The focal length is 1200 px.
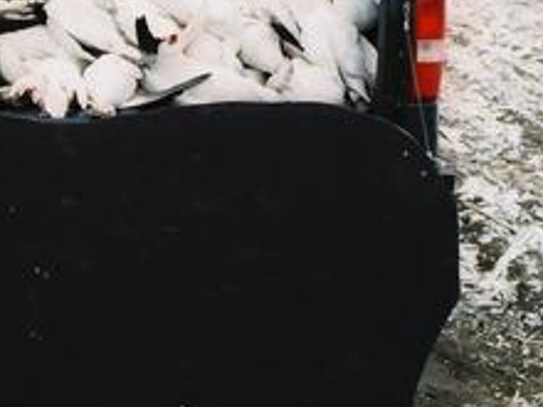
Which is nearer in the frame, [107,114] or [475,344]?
[107,114]

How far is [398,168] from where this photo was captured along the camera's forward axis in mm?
2911

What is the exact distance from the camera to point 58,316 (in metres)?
2.92

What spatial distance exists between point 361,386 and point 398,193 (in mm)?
507

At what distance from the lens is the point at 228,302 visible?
9.67ft

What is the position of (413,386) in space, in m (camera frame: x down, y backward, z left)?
(0.46, -3.12, -0.35)

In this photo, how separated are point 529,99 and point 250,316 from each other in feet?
19.9

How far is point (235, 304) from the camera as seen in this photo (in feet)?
9.68

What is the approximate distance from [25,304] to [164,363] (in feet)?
1.21

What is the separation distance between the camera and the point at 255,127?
2.83 meters

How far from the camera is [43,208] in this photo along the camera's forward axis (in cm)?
286

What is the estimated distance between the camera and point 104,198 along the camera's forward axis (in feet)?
9.38

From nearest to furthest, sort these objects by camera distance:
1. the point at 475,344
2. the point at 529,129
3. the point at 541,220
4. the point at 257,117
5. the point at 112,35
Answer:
the point at 257,117 < the point at 112,35 < the point at 475,344 < the point at 541,220 < the point at 529,129

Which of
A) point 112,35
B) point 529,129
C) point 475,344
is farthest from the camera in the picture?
point 529,129

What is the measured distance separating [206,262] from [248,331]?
0.21m

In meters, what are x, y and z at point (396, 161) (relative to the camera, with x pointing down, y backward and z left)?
(-0.10, -2.91, -0.30)

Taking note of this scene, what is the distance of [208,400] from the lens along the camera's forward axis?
3021 millimetres

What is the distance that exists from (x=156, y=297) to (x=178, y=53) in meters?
0.76

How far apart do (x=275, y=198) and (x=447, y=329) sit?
2031mm

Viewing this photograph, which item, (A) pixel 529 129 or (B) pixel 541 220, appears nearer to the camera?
(B) pixel 541 220

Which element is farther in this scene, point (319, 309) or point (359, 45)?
point (359, 45)

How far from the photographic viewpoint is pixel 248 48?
3521 mm

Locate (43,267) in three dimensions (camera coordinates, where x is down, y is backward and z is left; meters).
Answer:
(0.16, -2.89, 0.55)
